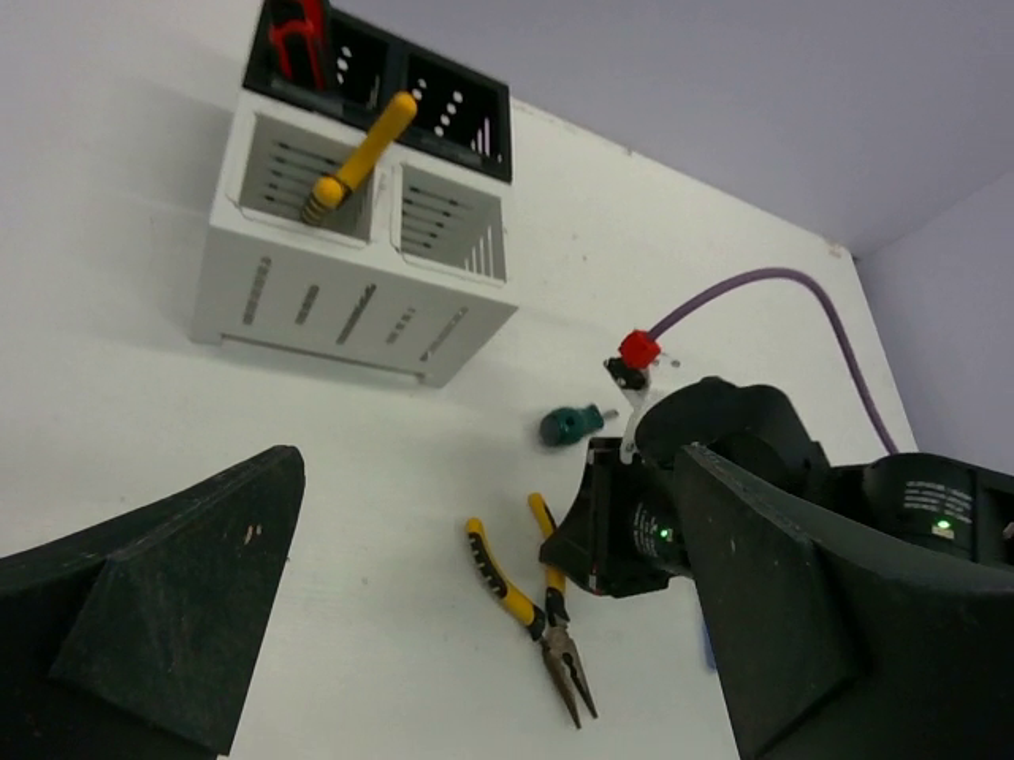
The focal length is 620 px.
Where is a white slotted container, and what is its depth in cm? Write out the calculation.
Position in the image: (400, 285)
Edges: (211, 214), (508, 269)
Span in pixels = sqrt((508 - 211)^2 + (269 - 214)^2) = 302 px
Actual span ≈ 17.8 cm
Depth = focal length * actual span / span in pixels = 620 * 17.8 / 302 = 36.5 cm
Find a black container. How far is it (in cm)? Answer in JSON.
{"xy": [463, 119], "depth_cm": 50.0}
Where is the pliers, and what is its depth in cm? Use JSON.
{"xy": [547, 626], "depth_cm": 45.0}
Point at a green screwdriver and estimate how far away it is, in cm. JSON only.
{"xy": [564, 426], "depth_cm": 50.1}
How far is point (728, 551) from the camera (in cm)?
11.4
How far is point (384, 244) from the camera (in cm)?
36.4
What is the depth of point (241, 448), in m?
0.405
